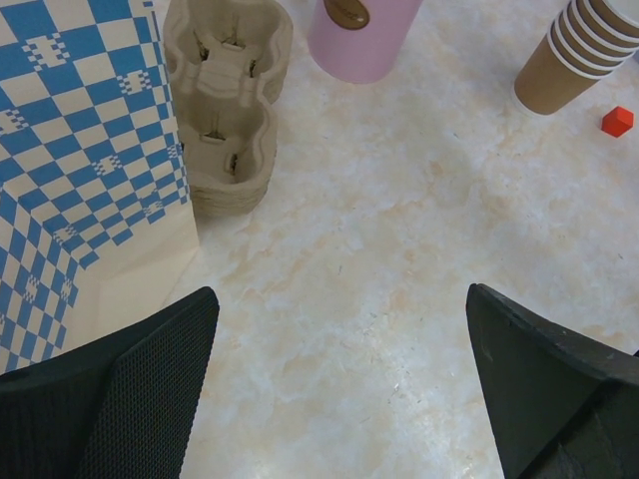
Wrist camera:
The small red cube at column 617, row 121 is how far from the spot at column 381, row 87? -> around 31.2cm
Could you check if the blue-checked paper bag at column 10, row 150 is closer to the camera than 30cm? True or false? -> true
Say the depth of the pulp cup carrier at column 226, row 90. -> around 35.4cm
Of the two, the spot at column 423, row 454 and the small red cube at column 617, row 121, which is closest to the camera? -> the spot at column 423, row 454
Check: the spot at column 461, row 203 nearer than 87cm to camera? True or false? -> true
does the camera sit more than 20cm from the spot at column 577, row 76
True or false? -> true
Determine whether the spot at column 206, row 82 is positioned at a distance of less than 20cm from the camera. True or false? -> false
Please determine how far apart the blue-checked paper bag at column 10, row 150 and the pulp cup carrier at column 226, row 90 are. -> around 20.7cm
